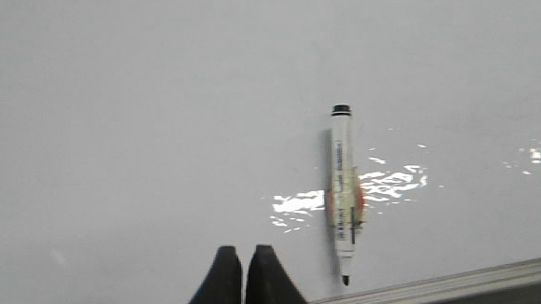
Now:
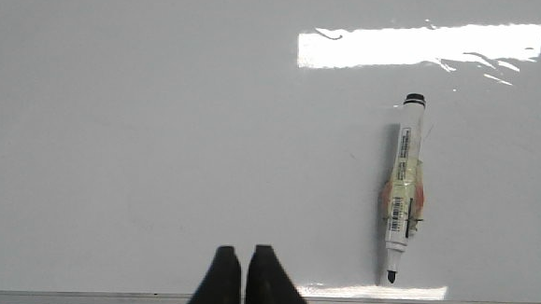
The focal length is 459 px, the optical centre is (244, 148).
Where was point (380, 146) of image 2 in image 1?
[320, 155]
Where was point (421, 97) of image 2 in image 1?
[347, 108]
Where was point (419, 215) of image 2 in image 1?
[361, 217]
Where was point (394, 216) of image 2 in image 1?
[340, 227]
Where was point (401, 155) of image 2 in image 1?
[337, 167]
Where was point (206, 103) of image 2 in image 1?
[150, 145]
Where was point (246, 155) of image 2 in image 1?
[198, 189]
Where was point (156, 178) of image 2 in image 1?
[119, 229]
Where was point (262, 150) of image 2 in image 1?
[211, 181]
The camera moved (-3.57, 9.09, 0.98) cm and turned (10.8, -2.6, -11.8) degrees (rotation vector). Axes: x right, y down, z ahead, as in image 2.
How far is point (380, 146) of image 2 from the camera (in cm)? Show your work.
Match in image 1: (320, 155)
Lens distortion: small
Corrected for the turn = (320, 155) rotated by (-10.8, 2.6, 11.8) degrees = (331, 261)
Shift in y = 261 - 146 = 115 px
Pixels from centre = 261 - 148 = 113 px
Depth = (focal length * move down - pixels from centre * move ahead) / shift = (459 * 9.09 - 113 * 0.98) / 115 = (4172.31 - 110.74) / 115 = 4061.57 / 115 = 35.3 cm
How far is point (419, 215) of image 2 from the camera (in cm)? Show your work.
Match in image 1: (361, 217)
Lens distortion: small
Corrected for the turn = (361, 217) rotated by (-10.8, 2.6, 11.8) degrees = (363, 337)
Shift in y = 337 - 215 = 122 px
Pixels from centre = 337 - 148 = 189 px
Depth = (focal length * move down - pixels from centre * move ahead) / shift = (459 * 9.09 - 189 * 0.98) / 122 = (4172.31 - 185.22) / 122 = 3987.09 / 122 = 32.7 cm
